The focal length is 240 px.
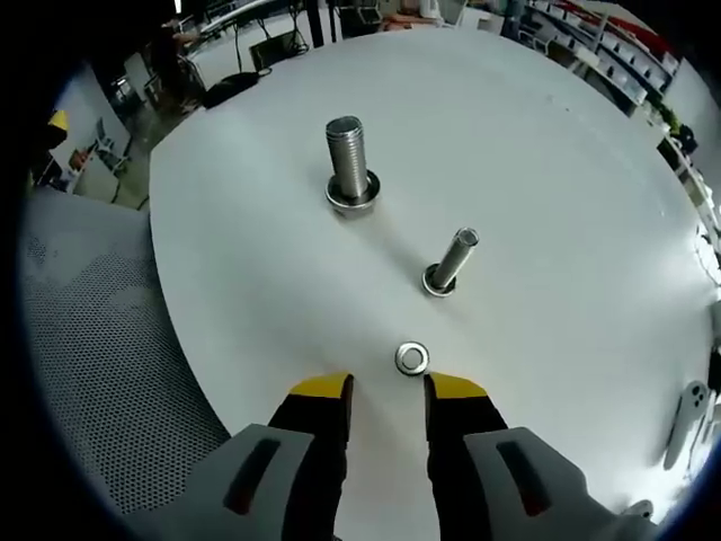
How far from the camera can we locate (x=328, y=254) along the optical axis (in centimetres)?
15.2

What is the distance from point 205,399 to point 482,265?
21.4 centimetres

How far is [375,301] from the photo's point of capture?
0.461ft

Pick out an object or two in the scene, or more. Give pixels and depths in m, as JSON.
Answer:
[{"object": "washer", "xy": [412, 357], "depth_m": 0.128}, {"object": "table", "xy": [563, 203], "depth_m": 0.167}]

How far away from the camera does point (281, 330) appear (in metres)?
0.135

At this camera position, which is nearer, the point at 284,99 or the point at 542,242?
the point at 542,242

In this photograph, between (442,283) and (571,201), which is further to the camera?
(571,201)

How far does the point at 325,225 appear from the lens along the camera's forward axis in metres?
0.160

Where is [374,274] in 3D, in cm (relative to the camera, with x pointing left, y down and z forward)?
(0.2, 0.2, 14.7)

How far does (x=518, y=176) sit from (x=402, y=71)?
0.794 feet

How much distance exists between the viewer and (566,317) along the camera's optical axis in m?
0.131

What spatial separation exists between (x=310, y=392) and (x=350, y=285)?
2.86 inches

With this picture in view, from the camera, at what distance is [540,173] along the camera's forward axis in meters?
0.181

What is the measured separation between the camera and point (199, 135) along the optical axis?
230 mm

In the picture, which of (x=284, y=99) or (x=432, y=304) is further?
(x=284, y=99)

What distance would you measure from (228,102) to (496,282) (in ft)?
1.494

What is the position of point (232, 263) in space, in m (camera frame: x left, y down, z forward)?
(0.107, -0.006, 0.153)

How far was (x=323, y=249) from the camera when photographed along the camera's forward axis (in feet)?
0.505
